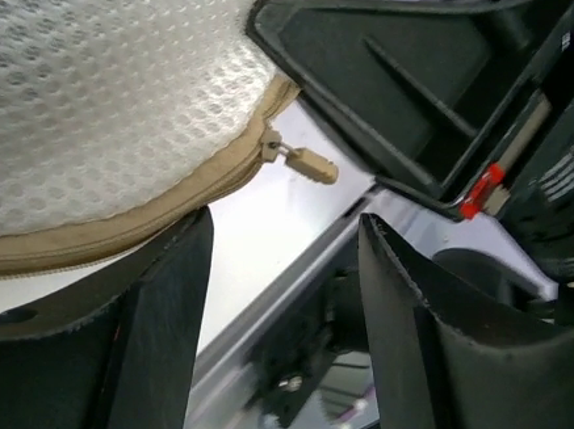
Q1. Q: lateral offset of the bag located at (83, 93) from the end effector's fingertips. Give it in centimeters. Roughly is fine. Answer in a sentence.
A1. The TCP must translate sideways to align with the bag located at (83, 93), by 4 cm left.

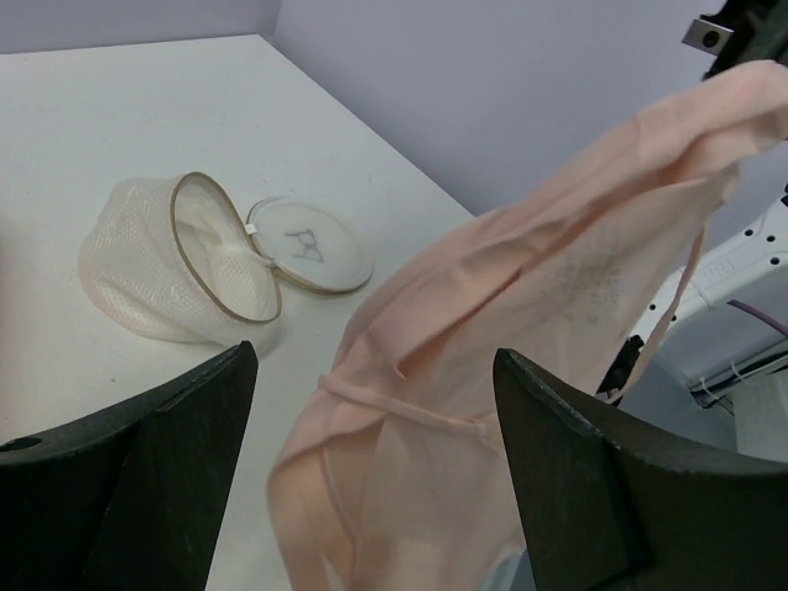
Q2. Q: lateral offset of the bag located at (174, 265) from the end effector's fingertips. Give it in centimeters. Roughly is fine. Answer in a sentence.
A2. The TCP must translate sideways to align with the bag located at (174, 265), by 17 cm left.

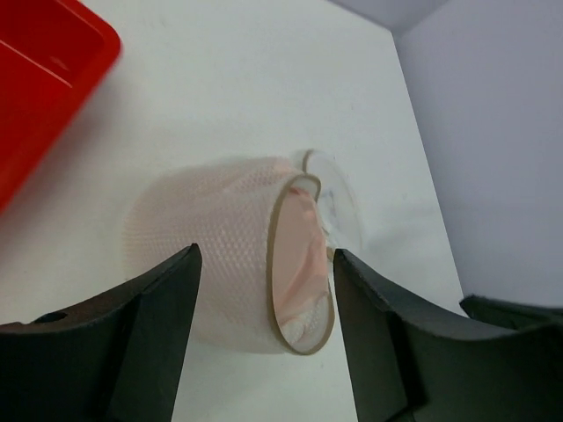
Q3. Q: lateral offset of the red tray located at (59, 48) from the end effector's fingertips. Give it in centimeters. Roughly is fine. Answer in a sentence.
A3. The TCP must translate sideways to align with the red tray located at (59, 48), by 17 cm left.

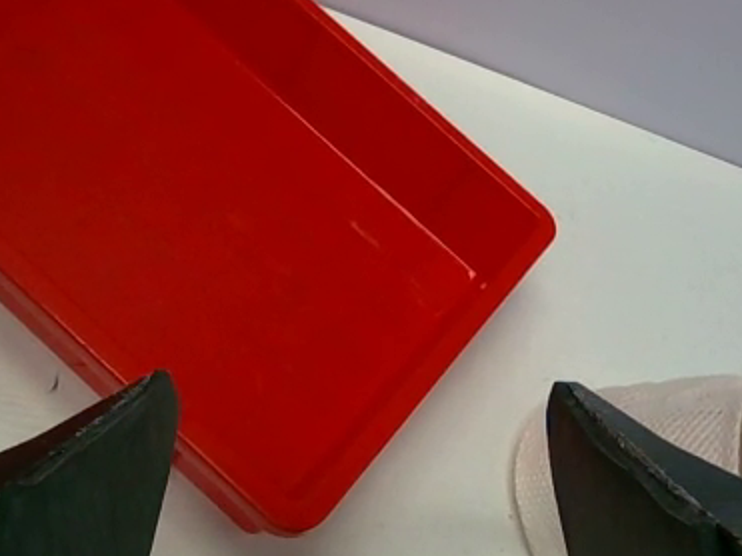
Q4. Q: lateral offset of the red tray located at (147, 145) from the end effector's fingertips. Give it in centimeters. Roughly is fine. Answer in a sentence.
A4. The TCP must translate sideways to align with the red tray located at (147, 145), by 16 cm left.

